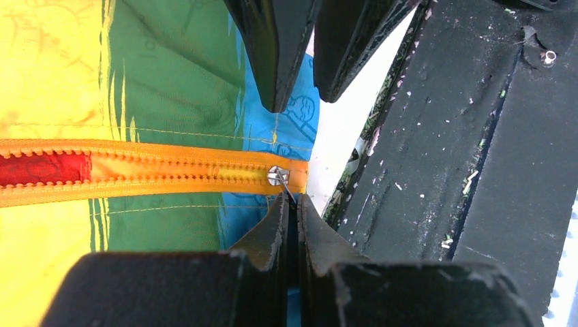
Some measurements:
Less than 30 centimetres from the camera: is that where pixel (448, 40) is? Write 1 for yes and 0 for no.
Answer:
1
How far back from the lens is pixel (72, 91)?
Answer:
Approx. 11.7 centimetres.
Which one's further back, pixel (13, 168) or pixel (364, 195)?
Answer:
Pixel (364, 195).
